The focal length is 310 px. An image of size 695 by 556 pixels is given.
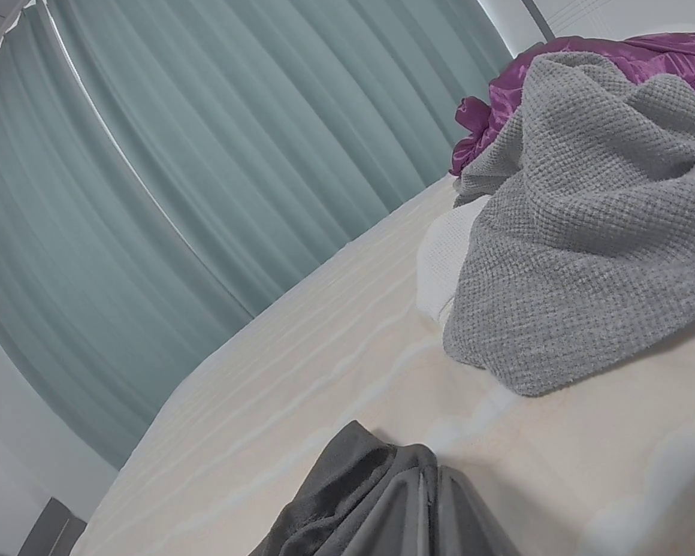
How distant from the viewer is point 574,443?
0.08 m

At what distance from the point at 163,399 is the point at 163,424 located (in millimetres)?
1045

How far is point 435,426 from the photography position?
0.14 m

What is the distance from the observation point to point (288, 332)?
527 millimetres

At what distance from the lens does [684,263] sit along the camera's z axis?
2.69 inches

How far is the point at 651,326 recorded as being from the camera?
7.4 centimetres

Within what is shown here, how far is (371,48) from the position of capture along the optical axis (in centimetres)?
117.4

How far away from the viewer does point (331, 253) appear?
137.4 cm

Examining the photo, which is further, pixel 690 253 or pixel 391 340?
pixel 391 340

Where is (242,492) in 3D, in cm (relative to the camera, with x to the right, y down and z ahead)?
(-8.6, 15.5, 20.2)

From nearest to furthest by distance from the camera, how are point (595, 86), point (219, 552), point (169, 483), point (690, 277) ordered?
point (690, 277), point (595, 86), point (219, 552), point (169, 483)

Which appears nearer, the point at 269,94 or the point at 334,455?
the point at 334,455

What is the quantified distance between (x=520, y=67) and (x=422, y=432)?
0.29 metres

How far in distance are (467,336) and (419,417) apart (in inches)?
1.94

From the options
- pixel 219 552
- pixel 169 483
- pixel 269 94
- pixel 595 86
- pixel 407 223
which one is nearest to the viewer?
pixel 595 86

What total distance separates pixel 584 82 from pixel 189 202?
1.49 meters

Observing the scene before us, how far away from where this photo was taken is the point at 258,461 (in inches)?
8.89

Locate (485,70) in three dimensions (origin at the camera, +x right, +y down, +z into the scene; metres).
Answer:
(0.578, -0.980, 1.210)

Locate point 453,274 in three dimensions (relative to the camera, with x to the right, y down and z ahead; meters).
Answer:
(0.072, -0.003, 0.204)

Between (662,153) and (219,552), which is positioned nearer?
(662,153)

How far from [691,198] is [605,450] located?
0.311ft

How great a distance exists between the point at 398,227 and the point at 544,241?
561mm

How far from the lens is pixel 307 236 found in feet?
4.46
